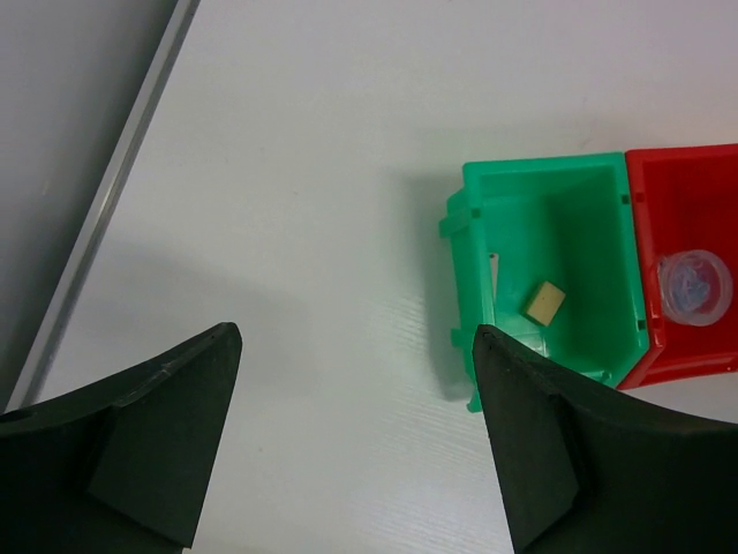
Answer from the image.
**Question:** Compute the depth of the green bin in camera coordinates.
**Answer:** 11.9 in.

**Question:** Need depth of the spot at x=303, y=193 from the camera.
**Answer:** 14.3 in.

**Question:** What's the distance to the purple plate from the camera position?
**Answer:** Not in frame.

